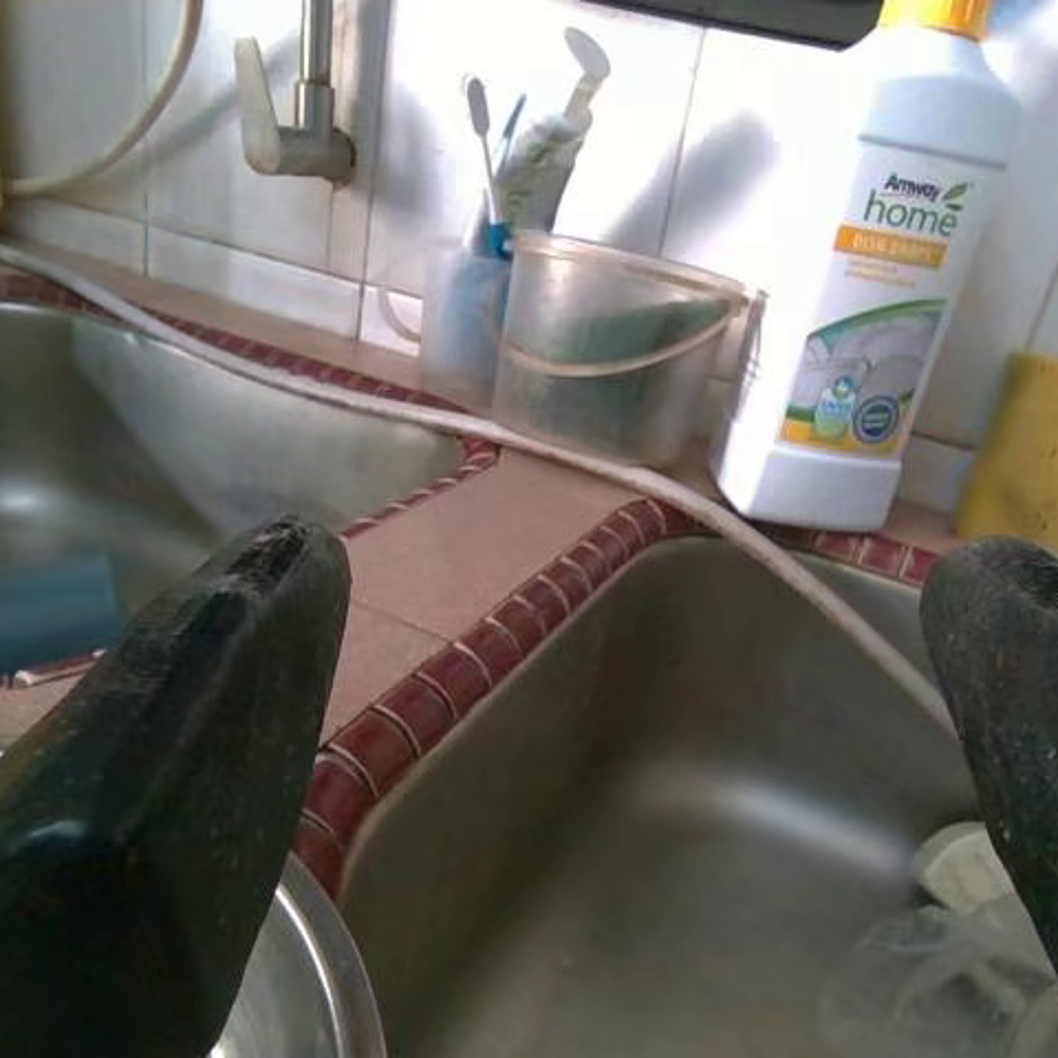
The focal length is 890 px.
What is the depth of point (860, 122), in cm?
33.7
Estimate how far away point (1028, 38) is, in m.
0.393
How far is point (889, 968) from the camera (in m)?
0.365
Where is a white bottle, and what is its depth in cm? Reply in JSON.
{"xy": [898, 203], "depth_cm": 34.6}
